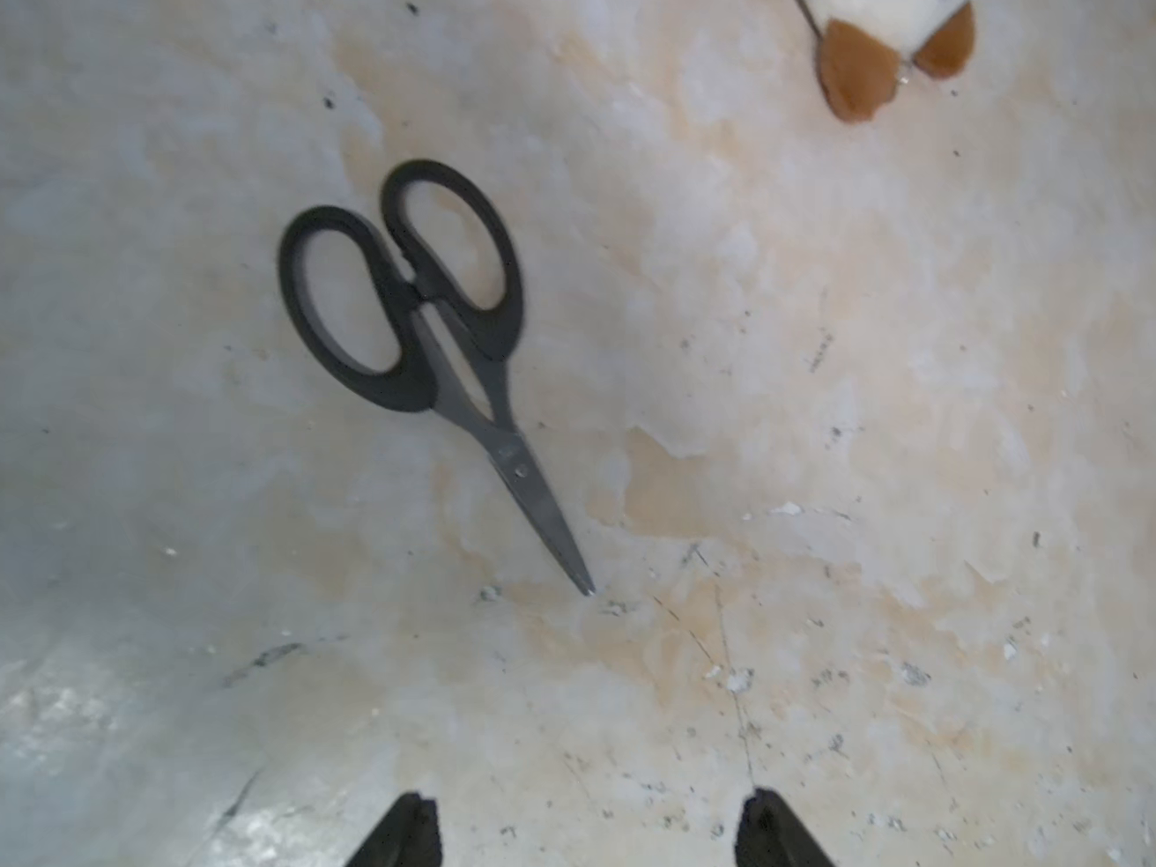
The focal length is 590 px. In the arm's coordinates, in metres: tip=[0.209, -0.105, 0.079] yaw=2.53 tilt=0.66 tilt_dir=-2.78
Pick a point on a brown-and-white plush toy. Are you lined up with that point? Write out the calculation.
Brown-and-white plush toy: at (886, 3)
Going straight down, the gripper lands at: (499, 699)
Gap right in the picture ≈ 0.120 m
Gap up in the picture ≈ 0.202 m
Picture right, in the arm's axes = (cos(yaw), sin(yaw)) = (cos(2.53), sin(2.53)) = (-0.819, 0.574)
Picture up, in the arm's axes = (-sin(yaw), cos(yaw)) = (-0.574, -0.819)
Move = gap right · picture right + gap up · picture up = 0.120 · (-0.819, 0.574) + 0.202 · (-0.574, -0.819) = (-0.214, -0.097) m
New position = tip + move = (0.209, -0.105) + (-0.214, -0.097) = (-0.005, -0.202) m
Distance to move = √((-0.214)² + (-0.097)²) = 0.235 m
Lined up (within 0.02 m)? 0.235 ≥ 0.02, so no
